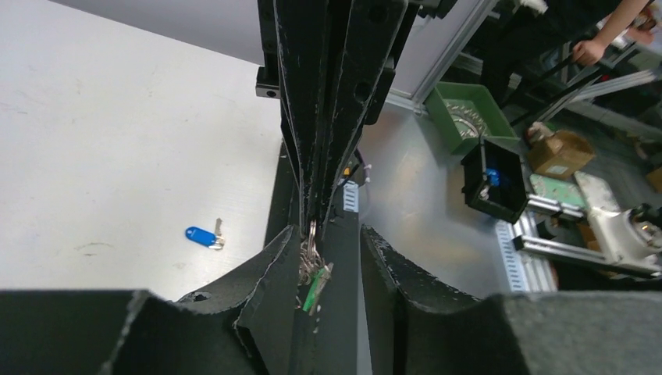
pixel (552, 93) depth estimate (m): 1.830
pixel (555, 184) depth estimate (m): 2.424
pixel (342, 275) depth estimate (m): 0.572
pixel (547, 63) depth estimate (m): 1.943
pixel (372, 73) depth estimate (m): 0.152
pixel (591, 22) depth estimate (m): 1.702
